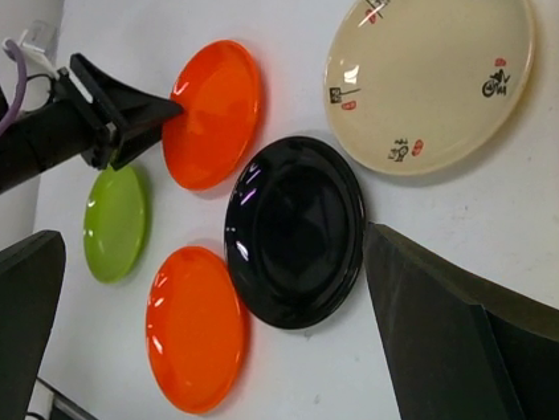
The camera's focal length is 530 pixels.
Suppose the cream plate at pixel (431, 61) gets bumped leftward in the photo. Does that move it toward the centre?
Yes

If each half of the frame held a separate inventory, which half's inventory, right or left, would be missing the orange plate at pixel (195, 312)?
Right

